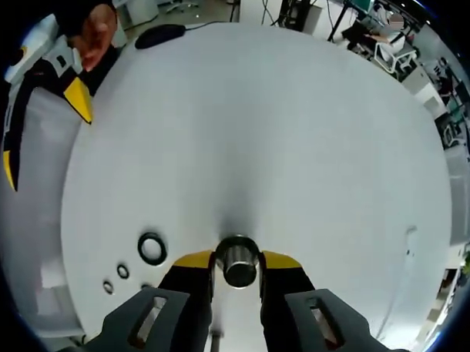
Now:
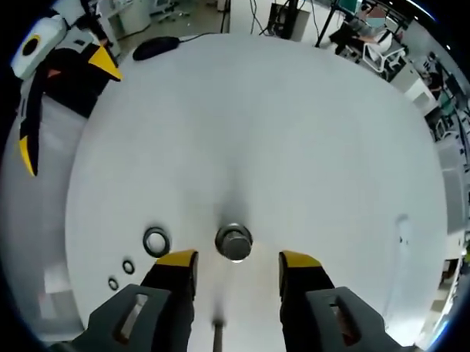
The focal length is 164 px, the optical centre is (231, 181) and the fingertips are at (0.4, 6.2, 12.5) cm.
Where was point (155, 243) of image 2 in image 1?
[150, 249]
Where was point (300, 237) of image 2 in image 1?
[307, 247]
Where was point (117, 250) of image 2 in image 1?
[112, 254]
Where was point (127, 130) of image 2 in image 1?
[126, 124]
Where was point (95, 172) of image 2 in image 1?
[92, 169]
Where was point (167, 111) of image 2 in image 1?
[169, 103]
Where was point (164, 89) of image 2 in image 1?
[167, 79]
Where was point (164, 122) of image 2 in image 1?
[165, 115]
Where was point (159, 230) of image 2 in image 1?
[155, 236]
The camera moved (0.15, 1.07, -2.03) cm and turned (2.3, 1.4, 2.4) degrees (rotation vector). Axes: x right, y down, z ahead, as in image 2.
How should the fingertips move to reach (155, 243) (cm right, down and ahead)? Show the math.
In image 1: (150, 249)
Lens distortion: too large to triangulate
Estimated depth ≈ 16.1 cm
Right of the camera ≈ -8.6 cm
Down from the camera ≈ 7.0 cm
Offset = (right, down, depth) - fingertips = (-8.6, 7.0, 16.1) - (0.4, 6.2, 12.5) = (-9.0, 0.8, 3.6) cm
If I closed now, would that point be between the fingertips? no
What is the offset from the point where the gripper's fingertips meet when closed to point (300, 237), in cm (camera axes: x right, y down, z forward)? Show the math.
In image 1: (307, 247)
Lens distortion: too large to triangulate
Estimated depth ≈ 16.8 cm
Right of the camera ≈ 7.9 cm
Down from the camera ≈ 6.5 cm
Offset = (right, down, depth) - fingertips = (7.9, 6.5, 16.8) - (0.4, 6.2, 12.5) = (7.5, 0.3, 4.3) cm
If I closed now, would that point be between the fingertips? no
